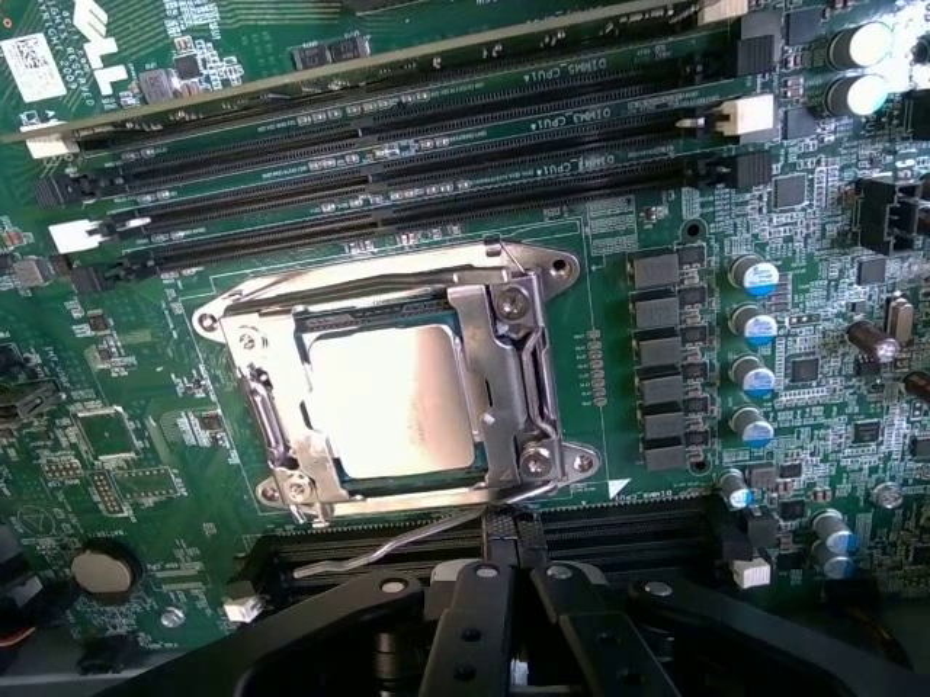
Does the cpu seen at (395, 401) fit in 1.8 centimeters of space side to side? -> No.
Straight-line distance, the cpu seen at (395, 401) to the metal-framed socket seen at (509, 314) in centimetres? Number only. -> 3.8
